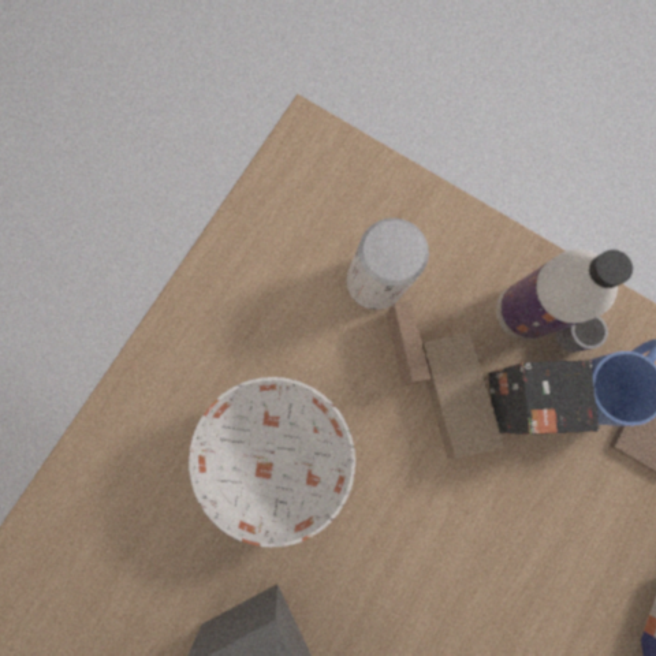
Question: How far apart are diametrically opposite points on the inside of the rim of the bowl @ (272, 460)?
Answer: 6.0 in

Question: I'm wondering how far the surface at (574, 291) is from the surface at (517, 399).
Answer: 4.7 in

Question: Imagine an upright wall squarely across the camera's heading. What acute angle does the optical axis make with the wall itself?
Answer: 10°

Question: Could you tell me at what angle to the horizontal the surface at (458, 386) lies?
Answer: 0°

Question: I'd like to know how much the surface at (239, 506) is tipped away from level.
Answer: 56°

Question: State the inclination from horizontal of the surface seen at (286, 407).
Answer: 50°

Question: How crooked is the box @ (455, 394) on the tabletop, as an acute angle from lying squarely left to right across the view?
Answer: 76°

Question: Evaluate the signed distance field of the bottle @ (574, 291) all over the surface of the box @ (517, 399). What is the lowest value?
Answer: 1.3 in

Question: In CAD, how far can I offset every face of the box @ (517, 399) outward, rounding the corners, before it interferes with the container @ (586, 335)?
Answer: 1.1 in

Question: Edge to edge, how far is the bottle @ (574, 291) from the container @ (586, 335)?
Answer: 0.2 in

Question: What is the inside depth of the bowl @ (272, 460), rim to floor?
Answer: 3.1 in

